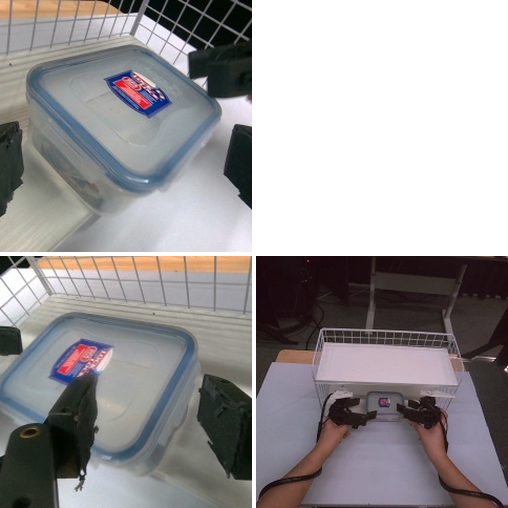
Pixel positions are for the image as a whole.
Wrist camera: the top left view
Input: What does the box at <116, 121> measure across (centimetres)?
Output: About 9.5 centimetres, judging by the image.
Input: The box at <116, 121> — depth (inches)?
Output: The box at <116, 121> sits about 4.8 inches away.
